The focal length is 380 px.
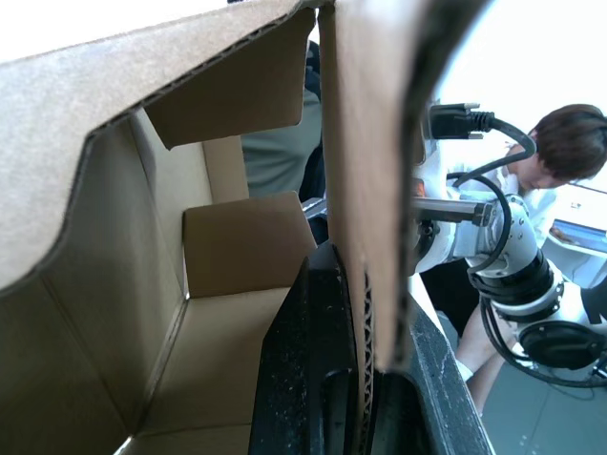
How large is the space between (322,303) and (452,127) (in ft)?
0.581

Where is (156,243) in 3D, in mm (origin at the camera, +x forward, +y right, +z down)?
(151, -59, 7)

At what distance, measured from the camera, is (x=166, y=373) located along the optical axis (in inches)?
5.59

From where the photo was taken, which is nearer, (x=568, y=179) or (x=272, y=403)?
(x=272, y=403)

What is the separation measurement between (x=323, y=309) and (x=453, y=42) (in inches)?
1.83

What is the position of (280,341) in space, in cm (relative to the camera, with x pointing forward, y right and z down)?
(6.6, -0.4, 2.0)

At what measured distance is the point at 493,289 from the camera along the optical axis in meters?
0.342

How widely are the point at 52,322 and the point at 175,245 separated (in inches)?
3.66

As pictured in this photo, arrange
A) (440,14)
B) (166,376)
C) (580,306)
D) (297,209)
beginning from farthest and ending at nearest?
(580,306) > (297,209) > (166,376) > (440,14)

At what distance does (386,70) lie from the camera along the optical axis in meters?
0.047

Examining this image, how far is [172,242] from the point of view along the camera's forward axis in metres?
0.175

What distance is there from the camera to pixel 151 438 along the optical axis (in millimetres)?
116

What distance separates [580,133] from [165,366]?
1078mm

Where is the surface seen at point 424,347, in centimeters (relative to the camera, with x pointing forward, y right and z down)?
(6.4, 2.1, 2.1)

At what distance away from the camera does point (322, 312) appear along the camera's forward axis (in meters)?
0.068

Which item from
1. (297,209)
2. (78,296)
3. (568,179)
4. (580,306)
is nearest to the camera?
(78,296)

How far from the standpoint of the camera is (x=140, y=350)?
0.127 meters

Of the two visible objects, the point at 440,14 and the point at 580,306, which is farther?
the point at 580,306

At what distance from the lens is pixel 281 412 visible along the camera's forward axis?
0.183ft

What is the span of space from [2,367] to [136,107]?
6.4 centimetres

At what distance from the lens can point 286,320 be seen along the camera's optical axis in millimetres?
69
